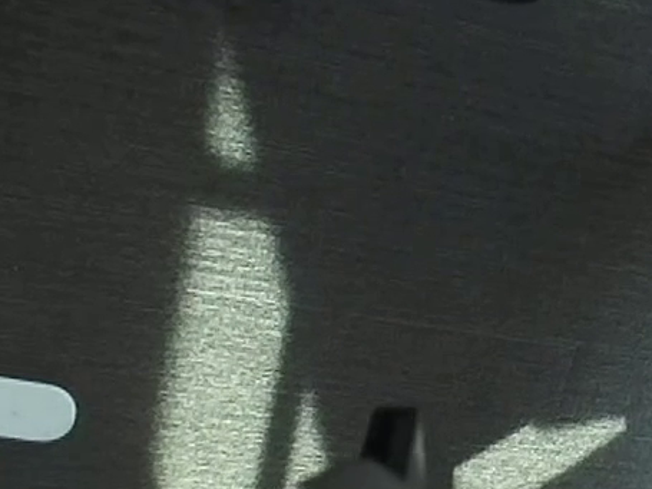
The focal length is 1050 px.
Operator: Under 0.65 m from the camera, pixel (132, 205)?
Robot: No.
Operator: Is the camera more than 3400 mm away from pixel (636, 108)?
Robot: No.
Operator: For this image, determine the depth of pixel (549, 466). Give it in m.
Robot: Roughly 1.734 m.
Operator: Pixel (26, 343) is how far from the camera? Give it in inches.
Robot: Depth: 60.9 in.
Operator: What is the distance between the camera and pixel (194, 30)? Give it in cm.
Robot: The depth is 145.5 cm.
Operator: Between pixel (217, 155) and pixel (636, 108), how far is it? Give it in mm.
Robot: Just about 645 mm.
